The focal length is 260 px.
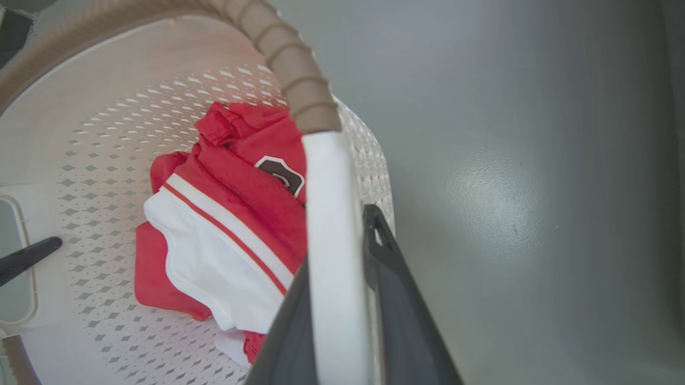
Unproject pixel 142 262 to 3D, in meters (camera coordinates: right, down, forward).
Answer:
(-0.174, 0.061, 0.223)

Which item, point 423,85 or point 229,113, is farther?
point 423,85

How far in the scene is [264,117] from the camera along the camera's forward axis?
19.0 centimetres

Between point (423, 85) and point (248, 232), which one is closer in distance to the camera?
point (248, 232)

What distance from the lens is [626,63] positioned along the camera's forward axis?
0.693 ft

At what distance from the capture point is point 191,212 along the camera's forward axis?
180mm

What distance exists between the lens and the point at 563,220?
25.5 centimetres

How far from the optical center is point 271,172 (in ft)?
0.615

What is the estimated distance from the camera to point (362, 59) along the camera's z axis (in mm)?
246

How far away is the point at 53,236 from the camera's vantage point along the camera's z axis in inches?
7.86

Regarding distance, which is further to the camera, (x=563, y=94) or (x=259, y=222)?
(x=563, y=94)

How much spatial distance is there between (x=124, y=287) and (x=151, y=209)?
0.096m

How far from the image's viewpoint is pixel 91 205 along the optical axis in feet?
0.723

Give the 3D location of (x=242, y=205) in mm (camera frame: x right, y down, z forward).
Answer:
(-67, 9, 175)

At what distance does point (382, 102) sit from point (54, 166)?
27.8 centimetres

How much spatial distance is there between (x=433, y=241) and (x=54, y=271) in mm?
321

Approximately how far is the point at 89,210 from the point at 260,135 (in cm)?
17.5

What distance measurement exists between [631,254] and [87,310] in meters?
0.478

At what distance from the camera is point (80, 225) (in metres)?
0.215

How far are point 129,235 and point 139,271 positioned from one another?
0.039 metres

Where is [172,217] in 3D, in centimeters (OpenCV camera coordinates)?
(-12.5, 1.9, 19.0)
